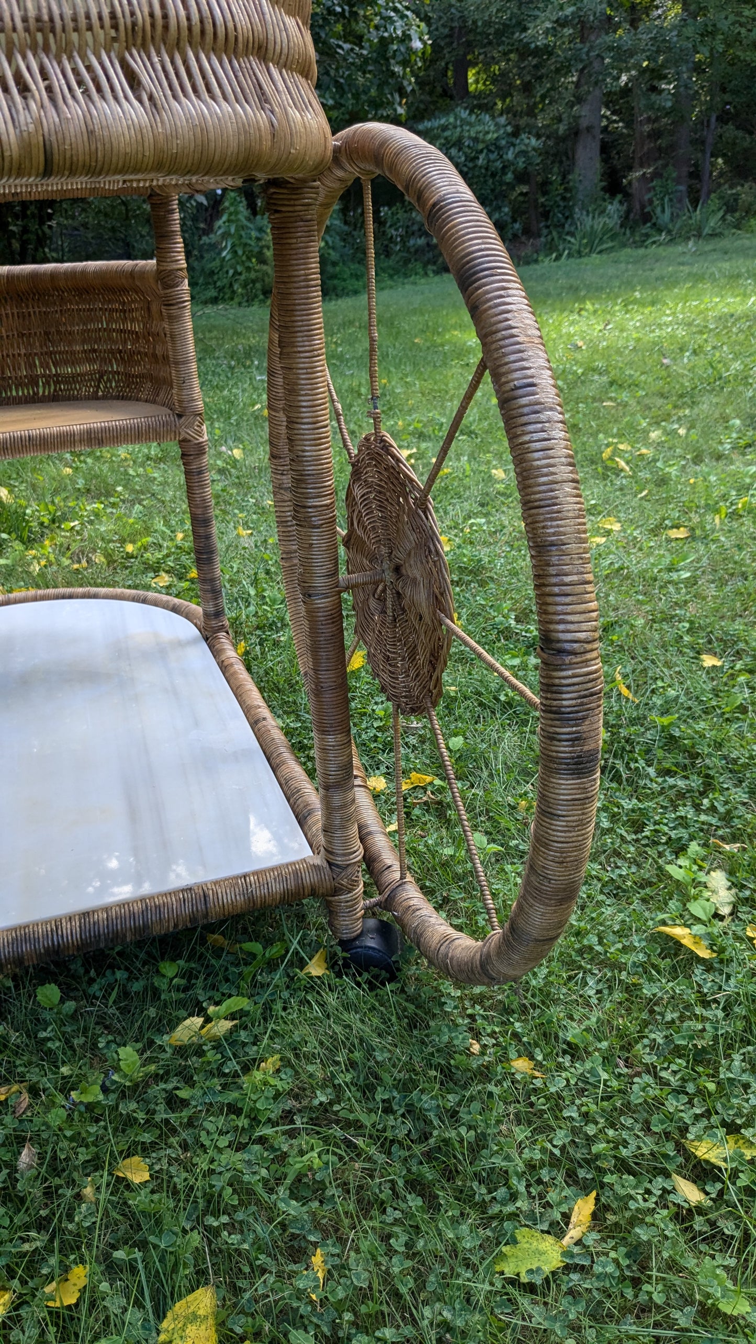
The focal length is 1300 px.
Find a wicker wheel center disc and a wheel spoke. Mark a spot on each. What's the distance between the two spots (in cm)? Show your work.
Wicker wheel center disc: at (404, 570), depth: about 95.0 cm
Wheel spoke: at (370, 304), depth: about 99.4 cm
Gap across the image: about 20.8 cm
Depth gap = 99.4 - 95.0 = 4.4 cm
Total distance = sqrt(gap across the image^2 + depth gap^2) = sqrt(20.8^2 + 4.4^2) = 21.3 cm
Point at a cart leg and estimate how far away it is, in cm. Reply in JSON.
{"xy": [316, 531], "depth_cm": 89.7}
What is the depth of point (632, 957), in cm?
102.0
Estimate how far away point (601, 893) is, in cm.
110.1
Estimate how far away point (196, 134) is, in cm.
70.4
